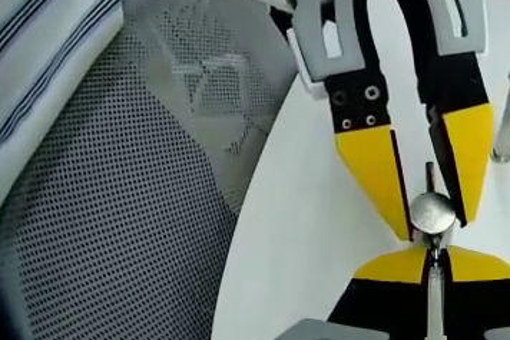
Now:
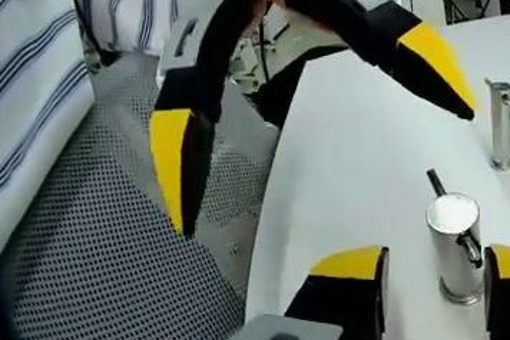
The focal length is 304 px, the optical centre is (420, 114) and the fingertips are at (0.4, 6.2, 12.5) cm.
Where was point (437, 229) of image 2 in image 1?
[414, 223]
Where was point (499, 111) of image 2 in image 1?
out of view
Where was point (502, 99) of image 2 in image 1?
out of view
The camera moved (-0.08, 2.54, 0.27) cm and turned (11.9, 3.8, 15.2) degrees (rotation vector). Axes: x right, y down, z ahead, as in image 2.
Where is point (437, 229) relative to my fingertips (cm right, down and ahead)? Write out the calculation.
Same point in image 1: (414, 223)
Lens distortion: small
Corrected for the turn = (414, 223) rotated by (-11.9, -3.8, -15.2) degrees = (433, 301)
Shift in y = 301 - 229 = 72 px
Pixels from centre = 301 - 114 = 187 px
Depth = (focal length × move down - pixels from centre × move ahead) / shift = (304 × 2.54 - 187 × 0.27) / 72 = (772.16 - 50.49) / 72 = 721.67 / 72 = 10.0 cm
Right of the camera ≈ 0.6 cm
Down from the camera ≈ 4.0 cm
Offset = (right, down, depth) - fingertips = (0.6, 4.0, 10.0) - (0.4, 6.2, 12.5) = (0.2, -2.2, -2.5) cm
Between the fingers? no
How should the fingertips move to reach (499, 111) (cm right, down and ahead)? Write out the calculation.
Same point in image 1: out of view, so can't triangulate
Estimated depth ≈ 18.3 cm
Right of the camera = (x - centre x) × depth / focal length = (499 - 420) × 18.3 / 304 = 4.8 cm
Down from the camera = (y - centre y) × depth / focal length = (111 - 114) × 18.3 / 304 = -0.2 cm
Offset = (right, down, depth) - fingertips = (4.8, -0.2, 18.3) - (0.4, 6.2, 12.5) = (4.4, -6.4, 5.8) cm
Between the fingers? no
